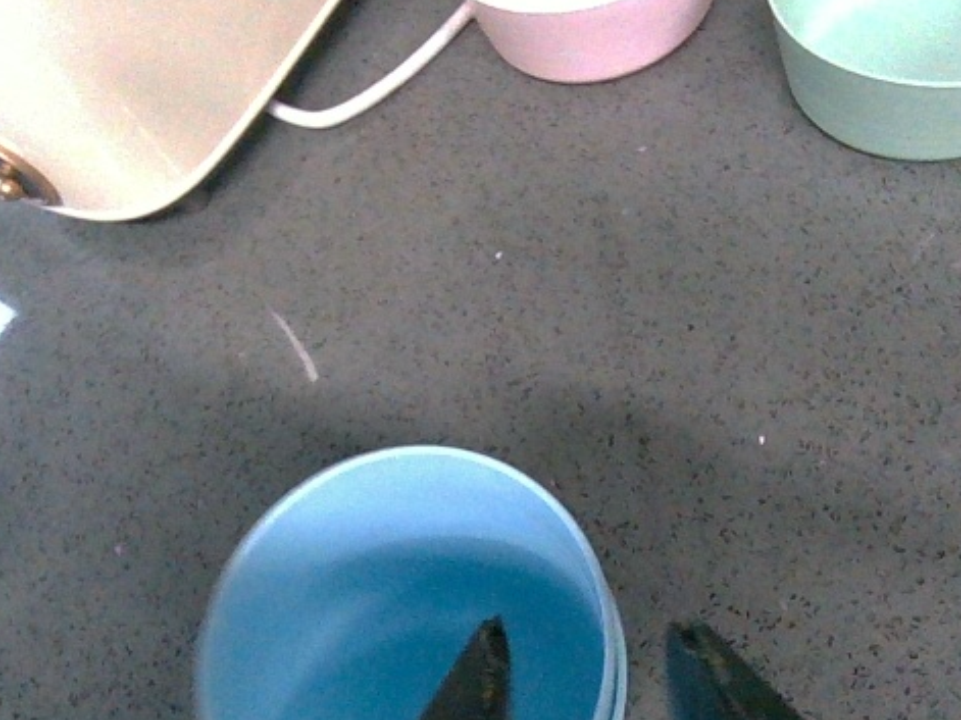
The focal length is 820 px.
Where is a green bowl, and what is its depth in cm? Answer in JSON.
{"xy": [917, 58], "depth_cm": 29.1}
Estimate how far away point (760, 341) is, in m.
0.266
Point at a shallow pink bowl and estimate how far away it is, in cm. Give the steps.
Location: (609, 39)
Endpoints: (492, 44), (709, 9)
Apparent size = sqrt((709 - 492)**2 + (44 - 9)**2) = 220 px
Physical size ~ 8.5 cm
Distance = focal length * physical size / apparent size = 820 * 8.5 / 220 = 31.7 cm
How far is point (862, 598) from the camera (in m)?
0.228
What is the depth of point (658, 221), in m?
0.295
